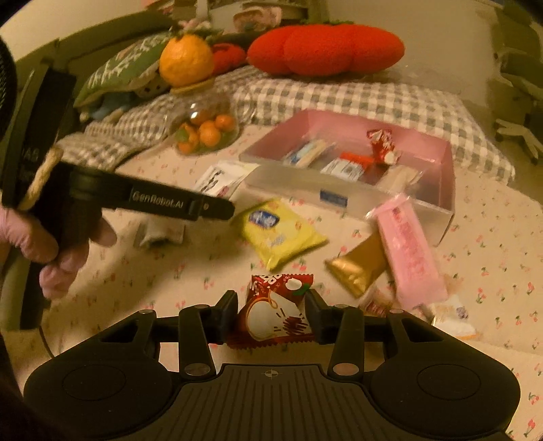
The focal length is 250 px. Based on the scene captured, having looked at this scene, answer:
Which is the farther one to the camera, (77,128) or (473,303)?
(77,128)

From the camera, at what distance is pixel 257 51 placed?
432 millimetres

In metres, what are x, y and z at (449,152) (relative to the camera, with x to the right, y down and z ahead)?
(0.253, -0.117, 0.283)

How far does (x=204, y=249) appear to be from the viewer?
0.261 meters

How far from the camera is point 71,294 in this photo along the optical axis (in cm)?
23.0

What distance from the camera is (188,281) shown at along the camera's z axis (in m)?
0.233

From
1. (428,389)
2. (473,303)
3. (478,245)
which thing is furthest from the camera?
(478,245)

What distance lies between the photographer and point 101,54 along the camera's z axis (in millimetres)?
607

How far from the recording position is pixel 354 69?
411mm

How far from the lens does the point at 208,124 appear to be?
1.355ft

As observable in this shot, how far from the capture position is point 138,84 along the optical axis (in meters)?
0.460

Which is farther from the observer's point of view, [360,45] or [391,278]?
[360,45]

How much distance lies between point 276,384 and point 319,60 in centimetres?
49.3

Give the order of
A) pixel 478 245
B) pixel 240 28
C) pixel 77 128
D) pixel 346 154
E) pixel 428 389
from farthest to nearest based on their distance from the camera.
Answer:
pixel 240 28
pixel 77 128
pixel 346 154
pixel 478 245
pixel 428 389

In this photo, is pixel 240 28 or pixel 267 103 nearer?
pixel 267 103

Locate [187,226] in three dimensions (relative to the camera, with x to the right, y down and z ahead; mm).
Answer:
(-102, -9, 291)

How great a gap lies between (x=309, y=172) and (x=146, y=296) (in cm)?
20.9

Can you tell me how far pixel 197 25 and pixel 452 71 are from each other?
1.837 m

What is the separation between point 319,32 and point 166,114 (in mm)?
358

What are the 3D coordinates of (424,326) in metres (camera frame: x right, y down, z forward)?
(0.052, 0.032, 0.071)

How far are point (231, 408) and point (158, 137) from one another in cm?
52.8

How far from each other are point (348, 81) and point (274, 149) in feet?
0.847

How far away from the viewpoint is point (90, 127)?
640mm
